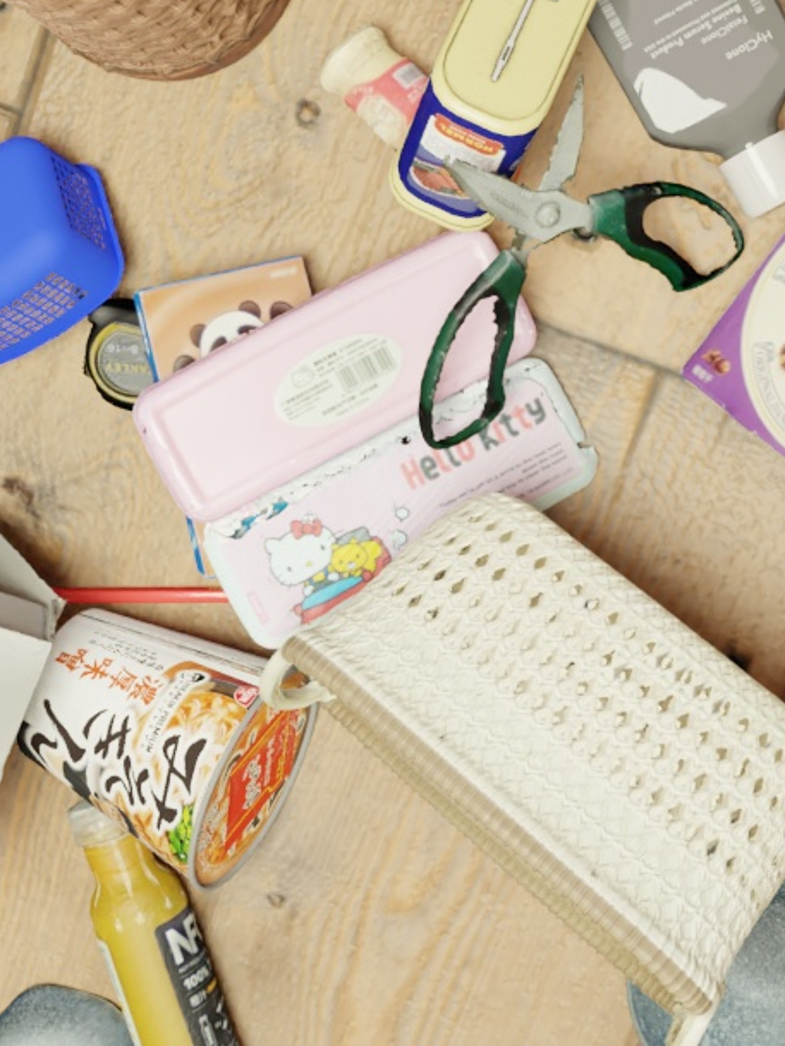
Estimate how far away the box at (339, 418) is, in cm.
78.3
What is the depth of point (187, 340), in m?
0.80
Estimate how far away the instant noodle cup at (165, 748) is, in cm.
82.2
